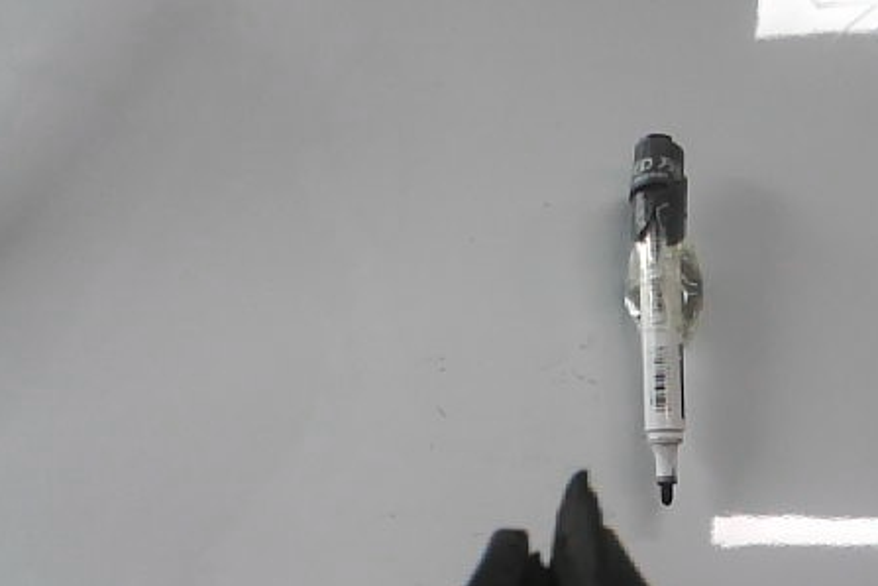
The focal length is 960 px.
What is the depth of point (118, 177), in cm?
40.5
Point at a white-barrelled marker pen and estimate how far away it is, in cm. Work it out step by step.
Pixel: (660, 321)
Opposite edges: (663, 134), (663, 504)
Size in pixels = 504 - 134 = 370 px
Real size: about 13.1 cm
Depth = focal length * real size / size in pixels = 960 * 13.1 / 370 = 34.0 cm
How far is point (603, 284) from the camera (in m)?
0.38
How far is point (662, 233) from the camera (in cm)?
34.3
